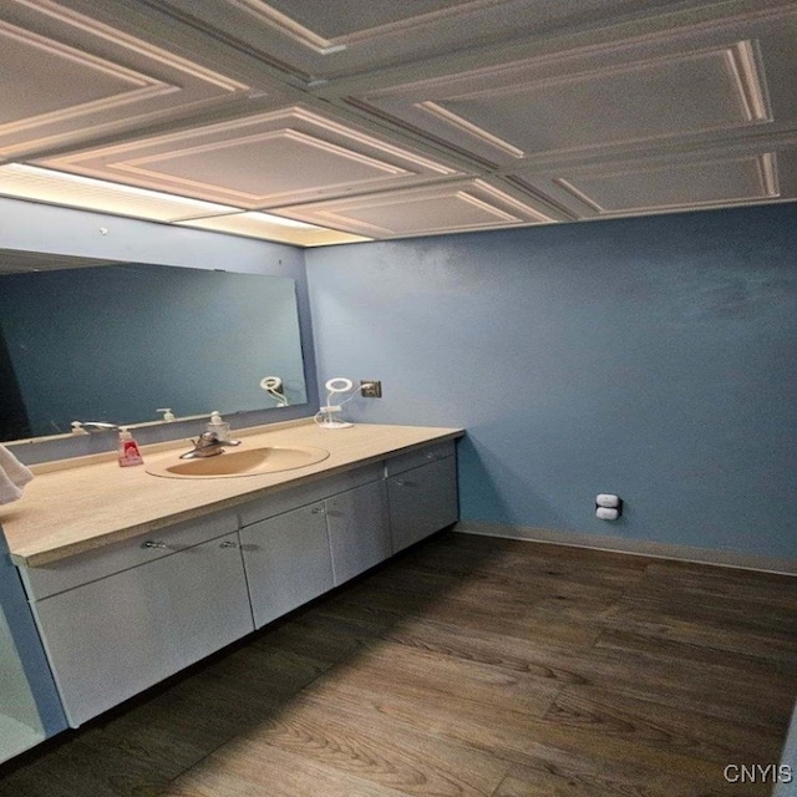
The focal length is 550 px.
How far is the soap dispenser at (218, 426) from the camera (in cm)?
266.0
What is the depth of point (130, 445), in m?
2.375
